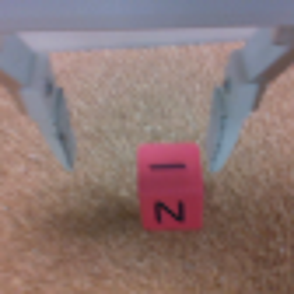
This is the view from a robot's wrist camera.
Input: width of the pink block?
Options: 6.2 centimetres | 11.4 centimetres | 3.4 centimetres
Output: 3.4 centimetres
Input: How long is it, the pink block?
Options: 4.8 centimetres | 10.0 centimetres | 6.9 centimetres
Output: 4.8 centimetres
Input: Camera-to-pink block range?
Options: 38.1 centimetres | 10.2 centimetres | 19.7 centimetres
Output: 19.7 centimetres
